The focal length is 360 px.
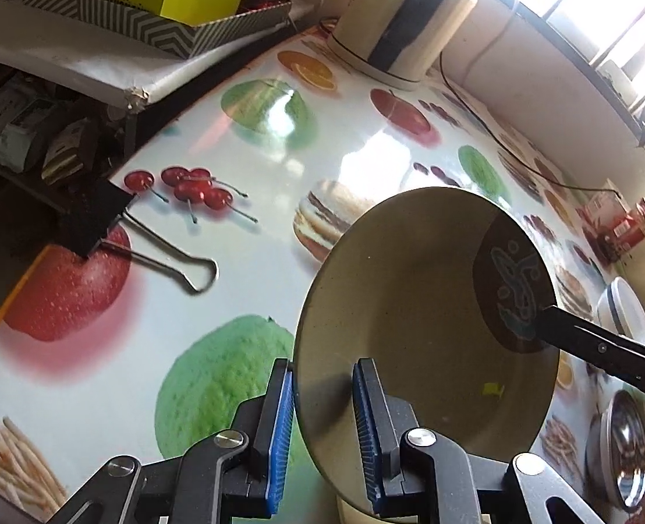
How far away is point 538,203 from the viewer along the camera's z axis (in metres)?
0.45

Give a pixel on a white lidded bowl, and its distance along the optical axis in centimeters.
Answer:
[620,308], 25.1 centimeters

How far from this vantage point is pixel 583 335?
0.14 m

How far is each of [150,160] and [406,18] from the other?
0.939 ft

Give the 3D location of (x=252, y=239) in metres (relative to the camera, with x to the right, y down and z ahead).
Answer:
(-0.041, -0.013, 0.206)

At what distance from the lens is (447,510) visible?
5.3cm

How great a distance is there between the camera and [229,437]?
0.08 m

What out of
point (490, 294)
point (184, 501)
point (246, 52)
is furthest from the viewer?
point (246, 52)

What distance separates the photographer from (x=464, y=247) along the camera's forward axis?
161 millimetres

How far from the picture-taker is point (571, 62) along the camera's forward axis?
0.48 meters

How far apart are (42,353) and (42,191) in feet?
1.48

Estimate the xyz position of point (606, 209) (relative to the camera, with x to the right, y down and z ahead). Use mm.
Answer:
(550, -110, 528)

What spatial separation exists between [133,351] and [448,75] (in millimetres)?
687

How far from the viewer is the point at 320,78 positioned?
350mm

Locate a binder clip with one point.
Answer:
(137, 244)

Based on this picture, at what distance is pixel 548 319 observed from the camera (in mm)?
153

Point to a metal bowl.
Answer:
[620,448]

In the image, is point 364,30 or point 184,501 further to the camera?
point 364,30

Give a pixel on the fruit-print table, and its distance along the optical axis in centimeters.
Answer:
(230, 215), 20.9 centimeters

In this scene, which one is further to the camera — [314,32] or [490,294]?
[314,32]

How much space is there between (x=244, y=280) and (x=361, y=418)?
0.380ft
